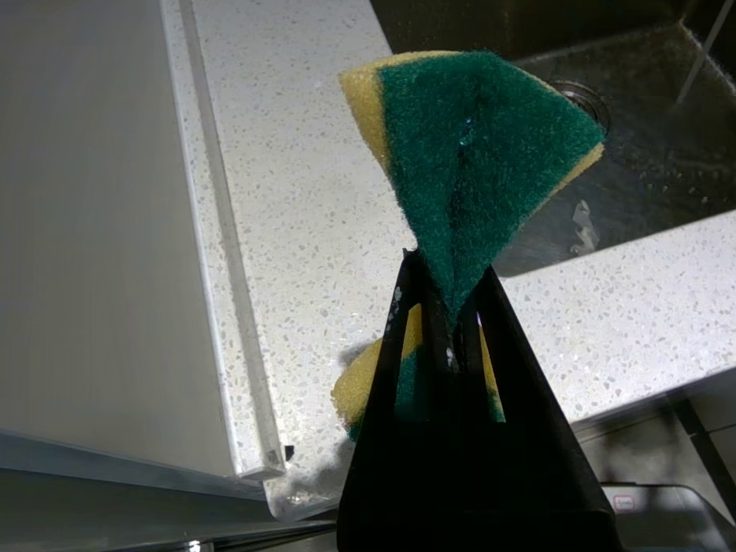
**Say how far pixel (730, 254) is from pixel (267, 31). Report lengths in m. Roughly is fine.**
0.40 meters

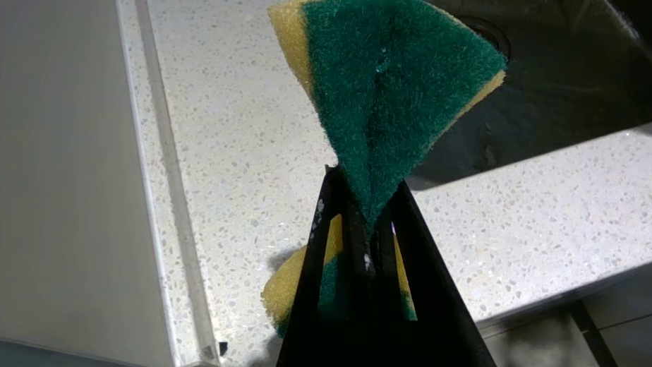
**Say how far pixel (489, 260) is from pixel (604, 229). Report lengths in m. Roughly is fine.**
0.08 meters

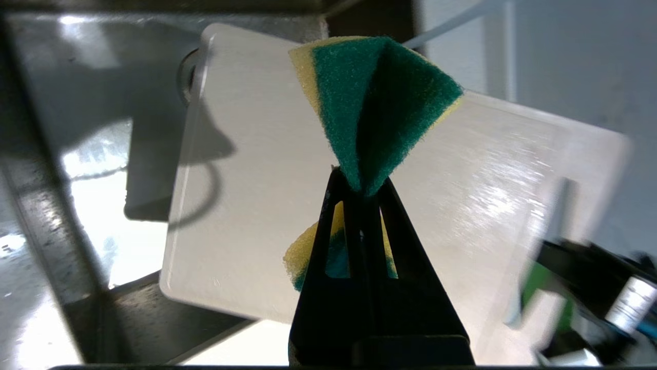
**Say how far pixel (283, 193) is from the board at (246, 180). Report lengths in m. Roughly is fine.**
0.03 meters

